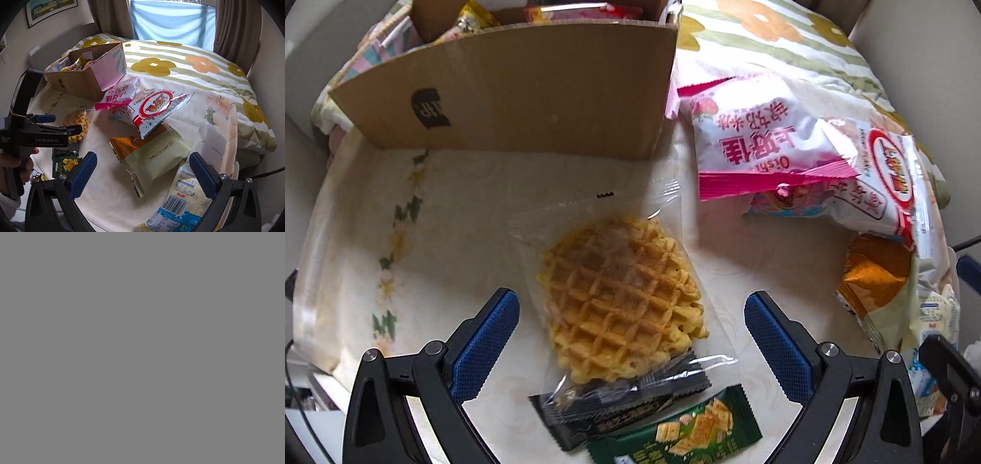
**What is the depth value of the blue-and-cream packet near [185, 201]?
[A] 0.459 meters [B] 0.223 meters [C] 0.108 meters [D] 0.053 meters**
[C]

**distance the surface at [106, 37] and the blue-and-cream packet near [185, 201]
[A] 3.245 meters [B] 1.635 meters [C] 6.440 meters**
[B]

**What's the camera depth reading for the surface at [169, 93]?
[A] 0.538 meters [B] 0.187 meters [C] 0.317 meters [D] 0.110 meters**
[B]

